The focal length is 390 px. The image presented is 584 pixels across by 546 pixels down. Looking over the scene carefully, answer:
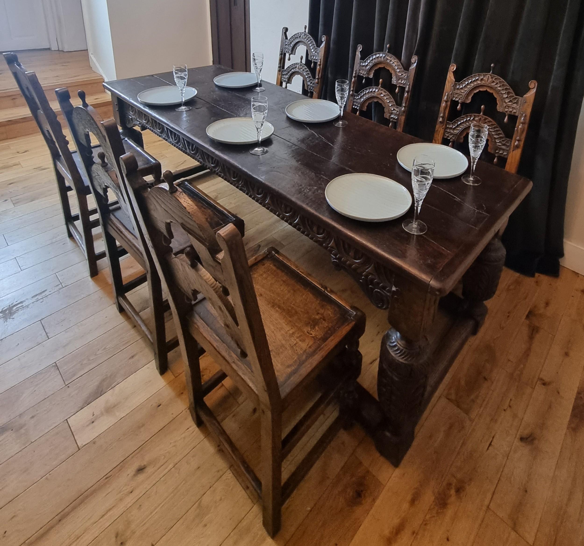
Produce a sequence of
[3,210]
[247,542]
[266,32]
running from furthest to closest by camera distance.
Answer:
[266,32] → [3,210] → [247,542]

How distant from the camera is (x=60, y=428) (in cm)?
133

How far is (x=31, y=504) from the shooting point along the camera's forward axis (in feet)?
3.76

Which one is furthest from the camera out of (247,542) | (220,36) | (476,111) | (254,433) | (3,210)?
(220,36)

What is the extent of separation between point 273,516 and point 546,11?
80.0 inches

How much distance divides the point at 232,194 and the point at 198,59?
2.19 metres

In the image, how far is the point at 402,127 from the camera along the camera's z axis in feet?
5.88

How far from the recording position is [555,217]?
1.90m

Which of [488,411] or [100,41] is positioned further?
[100,41]

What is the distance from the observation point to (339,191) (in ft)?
3.78

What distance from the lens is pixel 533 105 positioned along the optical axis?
1.71m

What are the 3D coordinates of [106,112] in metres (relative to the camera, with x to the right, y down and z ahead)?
(-1.71, -1.48, 3.60)

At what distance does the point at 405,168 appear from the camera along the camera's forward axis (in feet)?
4.22

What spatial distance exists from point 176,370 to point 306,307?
68 cm

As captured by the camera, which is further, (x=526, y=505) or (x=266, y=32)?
(x=266, y=32)

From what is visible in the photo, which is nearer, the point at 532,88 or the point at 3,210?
the point at 532,88

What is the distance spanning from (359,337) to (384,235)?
12.7 inches

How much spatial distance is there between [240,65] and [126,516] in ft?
13.5

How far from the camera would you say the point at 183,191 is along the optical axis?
0.74m

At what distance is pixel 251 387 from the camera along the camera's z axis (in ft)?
3.10

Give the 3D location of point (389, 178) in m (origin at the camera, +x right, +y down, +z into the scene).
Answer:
(0.31, -0.30, 1.23)

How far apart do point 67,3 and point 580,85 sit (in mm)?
4515

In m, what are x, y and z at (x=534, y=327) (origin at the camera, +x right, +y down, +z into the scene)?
(1.08, 0.24, 1.74)
